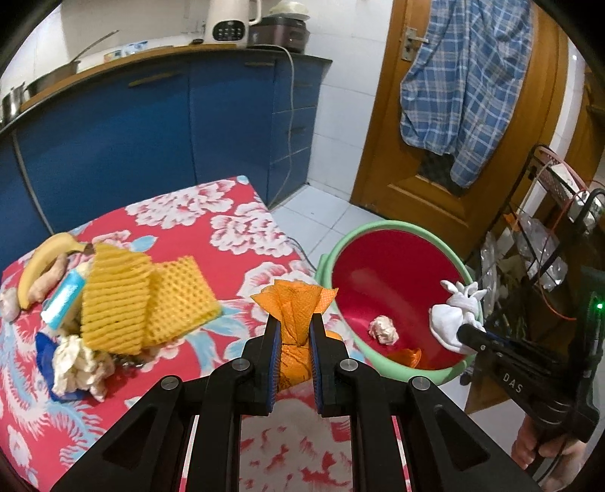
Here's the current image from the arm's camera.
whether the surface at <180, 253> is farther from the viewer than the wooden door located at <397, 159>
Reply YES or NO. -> NO
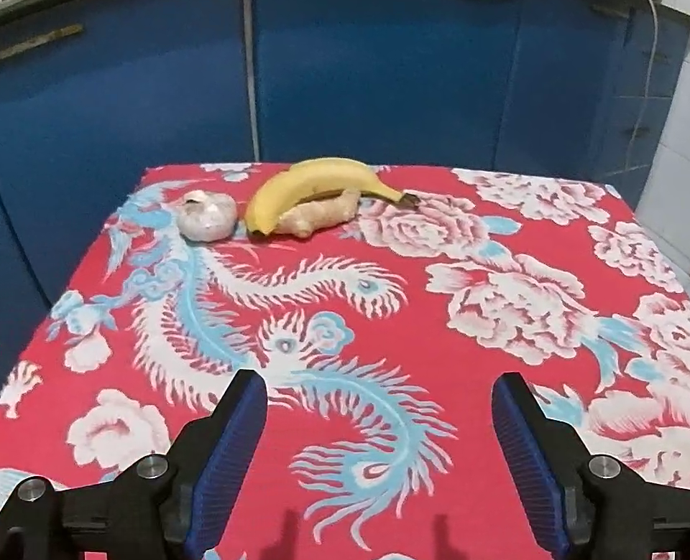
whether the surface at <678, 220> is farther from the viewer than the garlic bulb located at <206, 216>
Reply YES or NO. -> YES
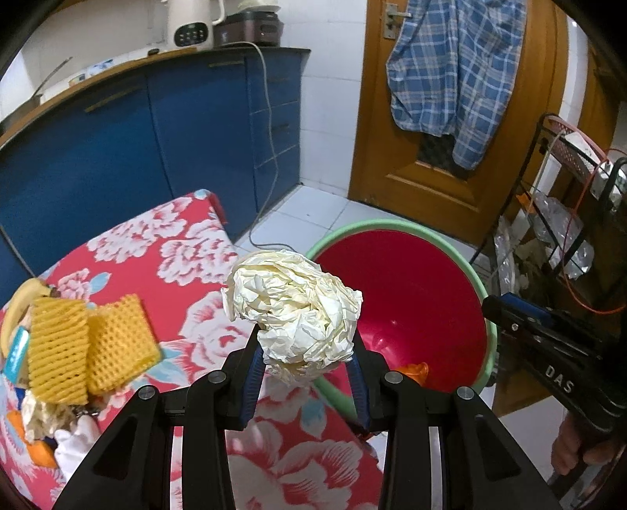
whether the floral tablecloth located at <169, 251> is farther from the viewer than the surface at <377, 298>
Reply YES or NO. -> NO
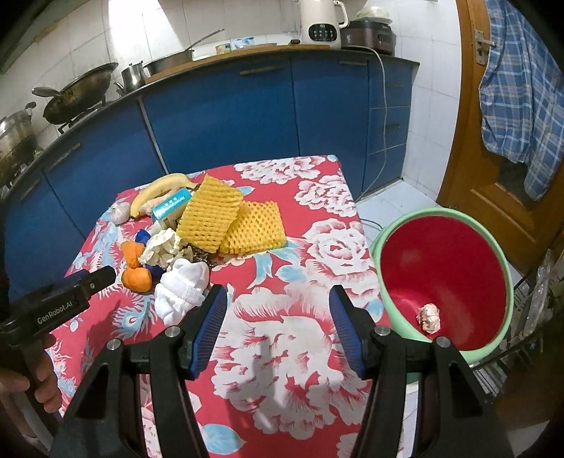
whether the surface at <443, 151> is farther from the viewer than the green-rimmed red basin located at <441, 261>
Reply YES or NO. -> YES
